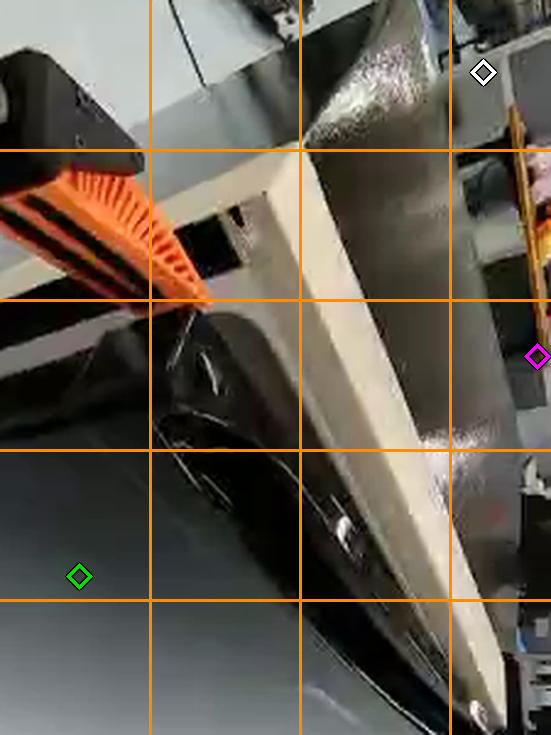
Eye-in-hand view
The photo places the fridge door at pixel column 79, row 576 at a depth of 271 mm.
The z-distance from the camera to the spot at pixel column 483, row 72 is 3083 mm.
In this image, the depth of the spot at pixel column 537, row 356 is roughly 2979 mm.
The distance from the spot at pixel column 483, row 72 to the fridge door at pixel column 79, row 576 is 3318 mm.
